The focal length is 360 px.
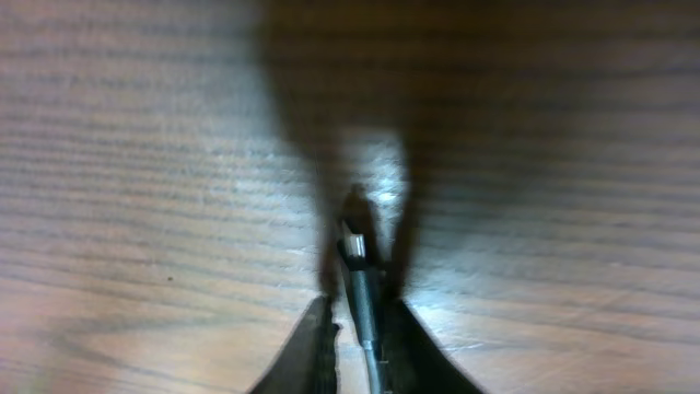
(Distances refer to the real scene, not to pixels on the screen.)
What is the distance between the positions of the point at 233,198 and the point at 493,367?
9.6cm

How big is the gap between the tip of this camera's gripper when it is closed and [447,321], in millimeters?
28

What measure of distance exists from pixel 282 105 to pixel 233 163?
0.057ft

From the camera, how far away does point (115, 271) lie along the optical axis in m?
0.102

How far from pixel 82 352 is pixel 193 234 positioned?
115 mm

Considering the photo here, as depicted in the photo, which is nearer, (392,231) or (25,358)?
(392,231)

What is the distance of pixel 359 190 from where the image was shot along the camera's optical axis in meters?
0.070

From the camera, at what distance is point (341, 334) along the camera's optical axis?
108 millimetres

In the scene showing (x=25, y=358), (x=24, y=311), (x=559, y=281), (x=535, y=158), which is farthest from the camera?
(x=25, y=358)

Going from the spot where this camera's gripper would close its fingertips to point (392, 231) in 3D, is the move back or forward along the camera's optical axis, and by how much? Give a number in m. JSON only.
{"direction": "back", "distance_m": 0.018}

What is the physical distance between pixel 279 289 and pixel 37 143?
6.3 centimetres

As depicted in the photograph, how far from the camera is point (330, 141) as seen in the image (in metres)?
0.063

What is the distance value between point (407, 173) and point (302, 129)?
0.021 m

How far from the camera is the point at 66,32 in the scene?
0.055 m

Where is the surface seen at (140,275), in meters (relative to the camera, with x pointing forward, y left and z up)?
(0.101, 0.059, -0.023)

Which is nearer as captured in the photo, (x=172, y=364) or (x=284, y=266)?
(x=284, y=266)

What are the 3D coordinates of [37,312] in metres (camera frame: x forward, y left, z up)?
(0.128, 0.113, -0.043)

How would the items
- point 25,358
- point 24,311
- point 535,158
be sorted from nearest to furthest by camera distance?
1. point 535,158
2. point 24,311
3. point 25,358

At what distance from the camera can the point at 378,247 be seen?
0.265 ft

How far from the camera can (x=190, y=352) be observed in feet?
0.441

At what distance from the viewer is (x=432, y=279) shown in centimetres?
8.6

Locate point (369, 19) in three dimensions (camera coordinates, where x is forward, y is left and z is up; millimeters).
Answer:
(49, -3, 24)

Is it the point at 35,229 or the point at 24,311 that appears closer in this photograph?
the point at 35,229

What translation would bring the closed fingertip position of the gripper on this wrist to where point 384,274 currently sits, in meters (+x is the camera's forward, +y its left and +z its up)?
(-0.008, -0.009, 0.016)

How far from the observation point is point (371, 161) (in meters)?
0.065

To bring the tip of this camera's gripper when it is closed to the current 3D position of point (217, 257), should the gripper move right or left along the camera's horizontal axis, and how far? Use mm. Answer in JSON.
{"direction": "left", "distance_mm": 33}

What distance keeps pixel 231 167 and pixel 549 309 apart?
8.2 centimetres
